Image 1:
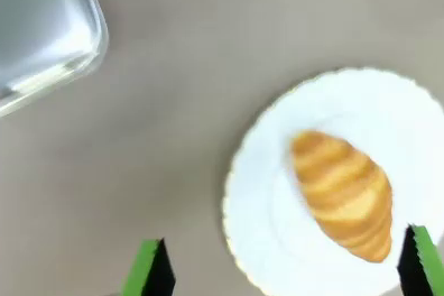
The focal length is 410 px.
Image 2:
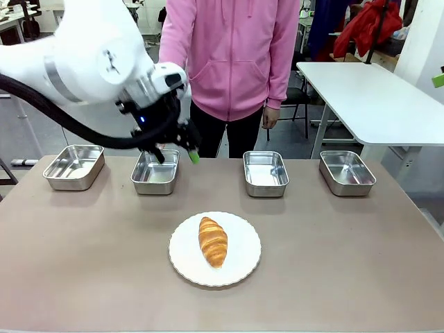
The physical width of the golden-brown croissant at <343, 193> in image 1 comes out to 6.8cm.
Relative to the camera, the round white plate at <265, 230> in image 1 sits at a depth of 32.6cm.
